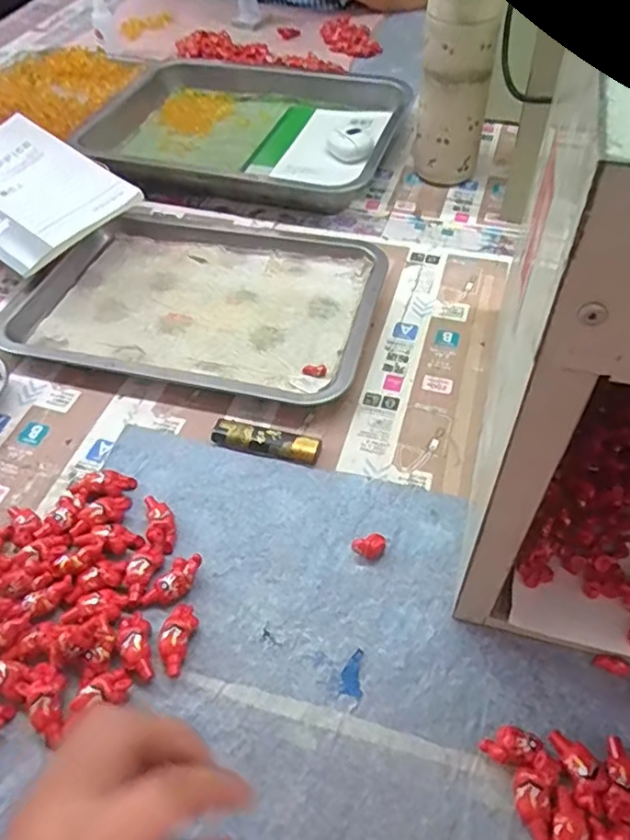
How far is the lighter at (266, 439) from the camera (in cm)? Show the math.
Edges: (212, 430), (320, 453)
Actual size ≈ 8.1 cm
Apparent size = √((320 − 212)² + (453 − 430)²) = 110 px
Focal length ≈ 610 px
Depth = focal length × actual size ÷ apparent size = 610 × 8.1 ÷ 110 = 44.9 cm
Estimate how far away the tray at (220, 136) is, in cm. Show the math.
Edges: (83, 125), (388, 151)
Actual size ≈ 37.0 cm
Apparent size = √((388 − 83)² + (151 − 125)²) = 306 px
Depth = focal length × actual size ÷ apparent size = 610 × 37.0 ÷ 306 = 73.8 cm
